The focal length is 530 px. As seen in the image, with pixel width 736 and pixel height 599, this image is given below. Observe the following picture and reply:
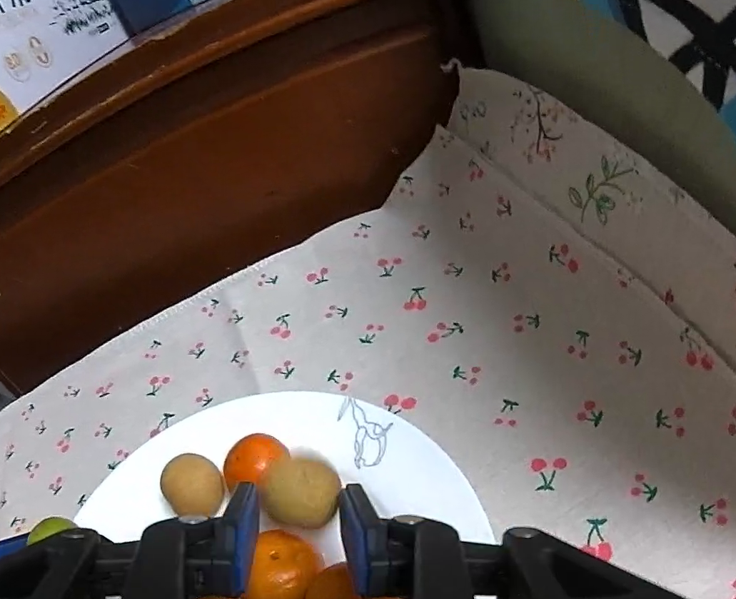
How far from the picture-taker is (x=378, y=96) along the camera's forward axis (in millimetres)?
318

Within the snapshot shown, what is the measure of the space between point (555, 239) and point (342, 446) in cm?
13.5

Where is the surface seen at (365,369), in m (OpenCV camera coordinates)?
(-0.001, 0.034, 0.258)

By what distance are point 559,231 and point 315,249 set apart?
0.155 metres

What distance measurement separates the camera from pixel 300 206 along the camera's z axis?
1.164 feet

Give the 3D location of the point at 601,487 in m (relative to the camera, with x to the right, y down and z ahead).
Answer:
(0.090, 0.066, 0.178)

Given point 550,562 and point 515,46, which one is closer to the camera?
point 550,562

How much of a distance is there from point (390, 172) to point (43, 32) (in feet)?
1.014

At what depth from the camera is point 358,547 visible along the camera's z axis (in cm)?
10.1

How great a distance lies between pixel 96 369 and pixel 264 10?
0.251 metres

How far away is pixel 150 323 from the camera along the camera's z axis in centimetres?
33.7

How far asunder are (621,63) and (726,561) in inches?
7.03

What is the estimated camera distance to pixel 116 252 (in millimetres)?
344

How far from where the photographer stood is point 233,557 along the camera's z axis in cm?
8.8

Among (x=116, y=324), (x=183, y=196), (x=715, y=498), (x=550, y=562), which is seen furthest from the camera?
(x=116, y=324)

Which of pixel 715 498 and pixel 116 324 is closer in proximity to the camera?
pixel 715 498

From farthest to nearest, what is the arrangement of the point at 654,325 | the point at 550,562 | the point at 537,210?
the point at 537,210
the point at 654,325
the point at 550,562

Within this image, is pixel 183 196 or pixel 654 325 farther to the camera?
pixel 183 196

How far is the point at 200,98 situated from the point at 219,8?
0.061 meters

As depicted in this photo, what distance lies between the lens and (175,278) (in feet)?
1.209

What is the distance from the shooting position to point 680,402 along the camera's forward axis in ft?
0.588

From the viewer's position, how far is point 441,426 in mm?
221

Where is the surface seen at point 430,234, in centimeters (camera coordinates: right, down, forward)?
(3.8, -3.9, 31.6)
